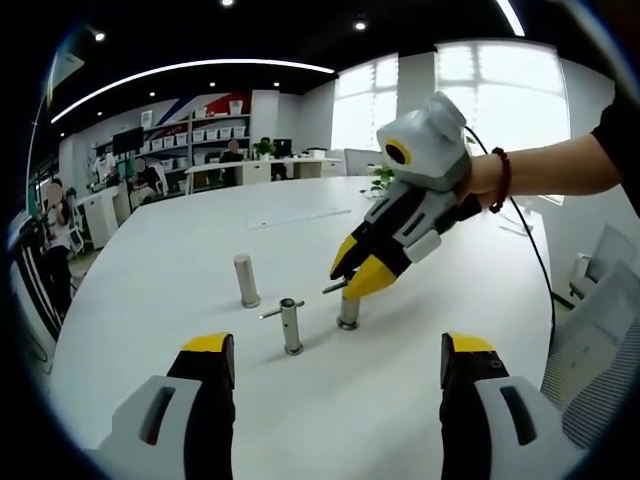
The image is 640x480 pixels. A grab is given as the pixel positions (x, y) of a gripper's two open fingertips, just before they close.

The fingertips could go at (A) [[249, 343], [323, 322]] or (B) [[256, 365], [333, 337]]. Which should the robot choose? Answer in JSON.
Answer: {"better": "A", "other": "misses"}

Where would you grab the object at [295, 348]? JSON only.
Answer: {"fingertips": [[249, 331], [322, 324]]}

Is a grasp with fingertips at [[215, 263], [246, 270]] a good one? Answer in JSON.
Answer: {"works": false, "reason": "finger_hits_object"}

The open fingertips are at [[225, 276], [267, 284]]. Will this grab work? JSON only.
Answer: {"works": true}

